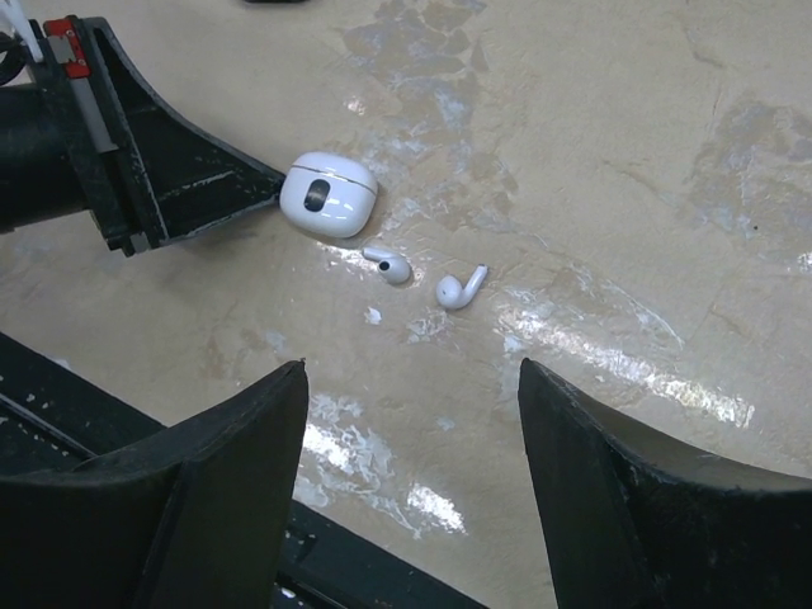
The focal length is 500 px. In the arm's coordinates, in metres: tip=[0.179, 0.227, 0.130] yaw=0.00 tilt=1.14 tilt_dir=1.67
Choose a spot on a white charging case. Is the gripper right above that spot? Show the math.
White charging case: pixel (327, 196)
Going straight down, the gripper lands at: (459, 402)
Gap right in the picture ≈ -0.066 m
Gap up in the picture ≈ 0.109 m
Picture right, in the arm's axes = (cos(yaw), sin(yaw)) = (cos(0.00), sin(0.00)) = (1.000, 0.000)
Picture up, in the arm's axes = (-sin(yaw), cos(yaw)) = (0.000, 1.000)
Move = gap right · picture right + gap up · picture up = -0.066 · (1.000, 0.000) + 0.109 · (0.000, 1.000) = (-0.066, 0.109) m
Goal = tip + move = (0.179, 0.227) + (-0.066, 0.109) = (0.113, 0.336) m
Distance to move = √((-0.066)² + 0.109²) = 0.127 m
Lined up (within 0.02 m)? 0.127 ≥ 0.02, so no
